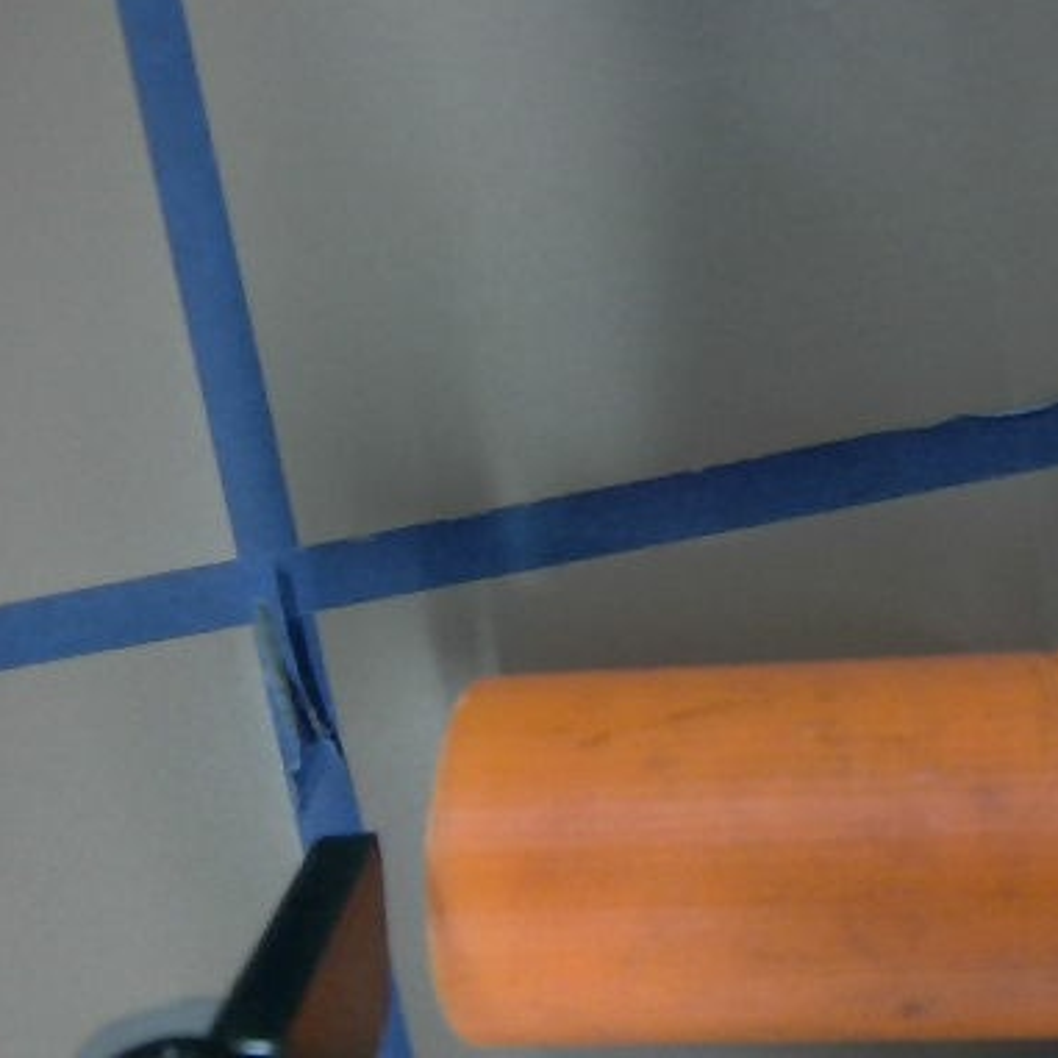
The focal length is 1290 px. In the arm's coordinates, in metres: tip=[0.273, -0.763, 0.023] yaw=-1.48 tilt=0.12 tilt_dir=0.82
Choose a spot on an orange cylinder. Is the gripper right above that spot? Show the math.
Orange cylinder: pixel (881, 781)
Where the gripper would land: (765, 858)
Error right in the image ≈ 0.013 m
Error up in the image ≈ 0.013 m
Image right, in the arm's axes = (cos(yaw), sin(yaw)) = (cos(-1.48), sin(-1.48)) = (0.091, -0.996)
Image up, in the arm's axes = (-sin(yaw), cos(yaw)) = (0.996, 0.091)
Move = error right * image right + error up * image up = 0.013 * (0.091, -0.996) + 0.013 * (0.996, 0.091) = (0.014, -0.012) m
Goal = tip + move = (0.273, -0.763) + (0.014, -0.012) = (0.287, -0.775) m
Distance to move = sqrt(0.014^2 + (-0.012)^2) = 0.018 m
Lined up (within 0.02 m)? 0.018 < 0.02, so yes
